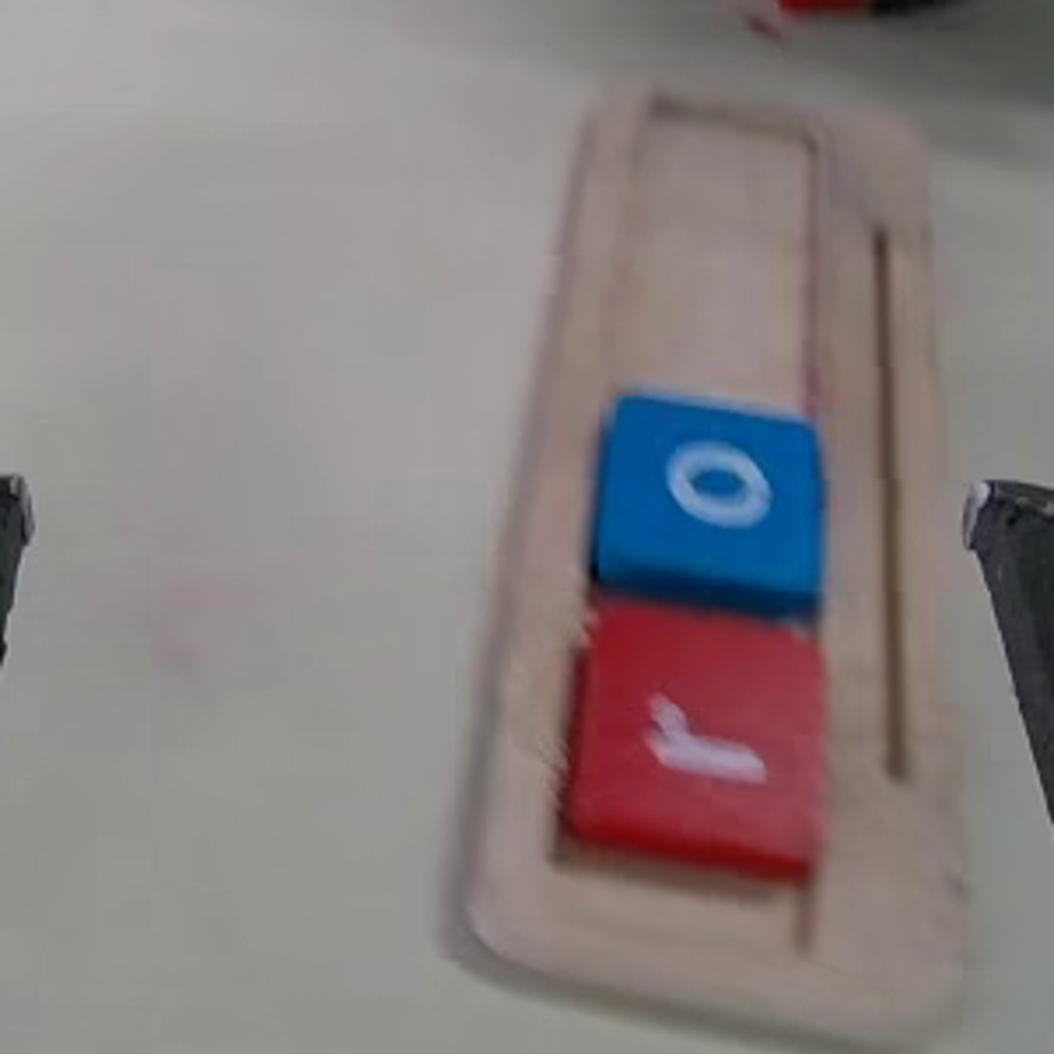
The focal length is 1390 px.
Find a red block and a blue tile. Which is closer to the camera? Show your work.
Red block: pixel (698, 740), depth ≈ 17.2 cm
Blue tile: pixel (712, 491), depth ≈ 19.5 cm
Compare the depths: 17.2 < 19.5
Closer to the camera: red block
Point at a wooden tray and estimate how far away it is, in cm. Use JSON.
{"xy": [744, 250], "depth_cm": 23.9}
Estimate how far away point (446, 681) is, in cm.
18.8
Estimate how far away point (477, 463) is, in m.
0.211
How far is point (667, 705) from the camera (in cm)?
17.5
